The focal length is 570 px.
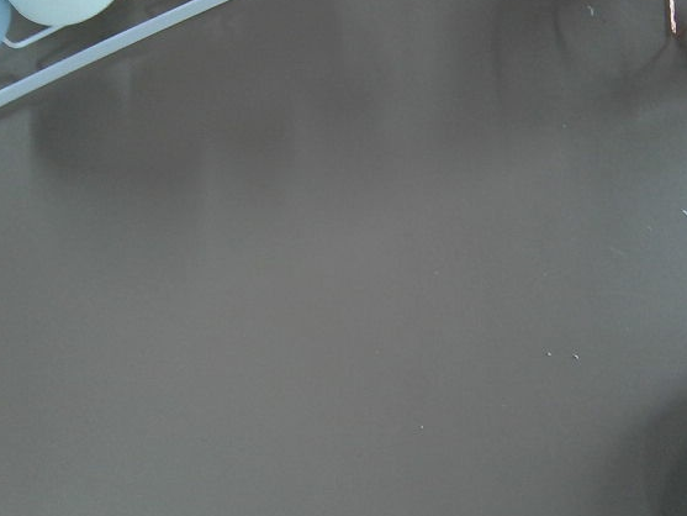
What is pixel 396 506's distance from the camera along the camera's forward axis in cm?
32.7

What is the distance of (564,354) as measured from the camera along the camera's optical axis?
33.6 centimetres

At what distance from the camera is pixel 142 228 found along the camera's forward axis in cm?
34.9

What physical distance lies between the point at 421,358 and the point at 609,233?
13.6 cm

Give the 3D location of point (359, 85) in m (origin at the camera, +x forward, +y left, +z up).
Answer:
(0.356, -0.010, 0.107)

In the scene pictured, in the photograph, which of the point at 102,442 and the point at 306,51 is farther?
the point at 306,51

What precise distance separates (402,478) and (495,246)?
0.476ft

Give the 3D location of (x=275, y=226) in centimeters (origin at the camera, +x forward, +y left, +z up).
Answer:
(34.7, 4.1, 1.9)

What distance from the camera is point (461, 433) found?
0.331 m

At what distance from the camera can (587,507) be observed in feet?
1.067

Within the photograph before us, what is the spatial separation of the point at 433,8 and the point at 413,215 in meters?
0.134

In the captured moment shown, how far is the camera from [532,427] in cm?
33.1

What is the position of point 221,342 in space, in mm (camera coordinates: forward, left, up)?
(340, 72, -50)

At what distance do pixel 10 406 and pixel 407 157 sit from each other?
0.915 ft

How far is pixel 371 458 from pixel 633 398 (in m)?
0.155

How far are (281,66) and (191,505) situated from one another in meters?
0.268

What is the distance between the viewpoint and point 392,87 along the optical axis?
1.167ft

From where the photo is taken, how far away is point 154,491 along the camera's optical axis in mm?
331

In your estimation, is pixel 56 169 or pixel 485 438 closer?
pixel 485 438

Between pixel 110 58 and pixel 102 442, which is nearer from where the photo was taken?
pixel 102 442

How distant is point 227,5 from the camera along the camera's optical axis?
365 mm
